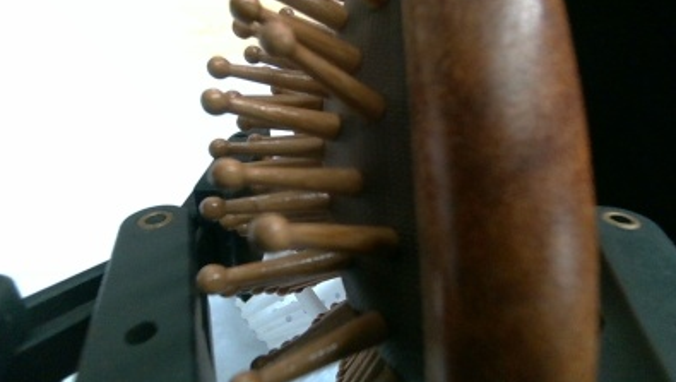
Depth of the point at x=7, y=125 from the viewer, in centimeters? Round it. Roughly 18 cm
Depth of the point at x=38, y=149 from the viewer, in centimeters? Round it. Roughly 18 cm
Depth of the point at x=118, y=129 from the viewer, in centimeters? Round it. Roughly 21 cm
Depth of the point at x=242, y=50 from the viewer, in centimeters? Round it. Roughly 29 cm
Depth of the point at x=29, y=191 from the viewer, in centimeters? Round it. Roughly 17 cm
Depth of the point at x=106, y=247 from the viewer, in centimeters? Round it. Roughly 18 cm
